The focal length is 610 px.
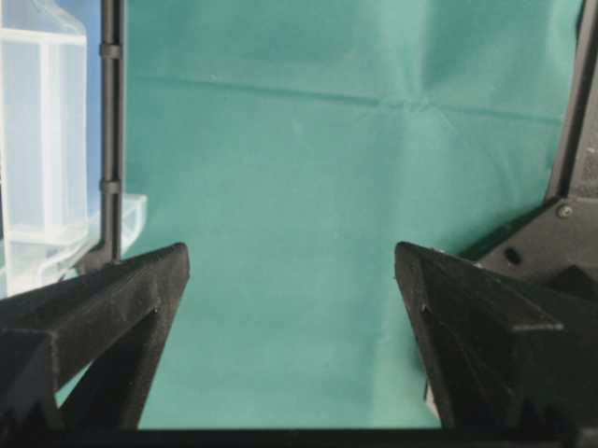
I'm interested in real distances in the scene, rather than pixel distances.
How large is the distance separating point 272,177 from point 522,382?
0.969 ft

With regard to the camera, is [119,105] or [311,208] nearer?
[119,105]

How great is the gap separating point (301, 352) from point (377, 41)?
20.7cm

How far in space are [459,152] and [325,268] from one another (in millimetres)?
111

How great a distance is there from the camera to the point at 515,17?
34.7 cm

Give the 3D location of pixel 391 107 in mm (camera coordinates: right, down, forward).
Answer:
(57, -74, 364)

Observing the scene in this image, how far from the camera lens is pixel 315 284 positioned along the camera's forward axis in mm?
399

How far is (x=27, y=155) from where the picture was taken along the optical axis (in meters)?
0.210

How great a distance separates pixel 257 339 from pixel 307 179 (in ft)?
0.378

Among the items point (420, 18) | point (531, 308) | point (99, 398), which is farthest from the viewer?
point (420, 18)

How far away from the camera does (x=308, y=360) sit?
1.362 ft

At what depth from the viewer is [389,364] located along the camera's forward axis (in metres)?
0.414

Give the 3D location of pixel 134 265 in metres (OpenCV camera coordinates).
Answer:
(-0.035, 0.007, 0.132)

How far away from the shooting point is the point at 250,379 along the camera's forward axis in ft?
1.379

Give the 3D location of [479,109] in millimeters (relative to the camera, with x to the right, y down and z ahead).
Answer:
(110, -73, 363)

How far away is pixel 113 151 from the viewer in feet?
0.897

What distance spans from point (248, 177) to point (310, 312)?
0.099 metres

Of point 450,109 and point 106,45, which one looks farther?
point 450,109

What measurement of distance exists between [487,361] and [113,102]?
210 mm

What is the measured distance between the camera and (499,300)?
0.106 metres

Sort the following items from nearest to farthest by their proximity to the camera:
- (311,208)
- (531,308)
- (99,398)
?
1. (531,308)
2. (99,398)
3. (311,208)

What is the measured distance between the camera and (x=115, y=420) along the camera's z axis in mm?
119

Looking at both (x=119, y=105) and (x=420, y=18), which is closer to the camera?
(x=119, y=105)
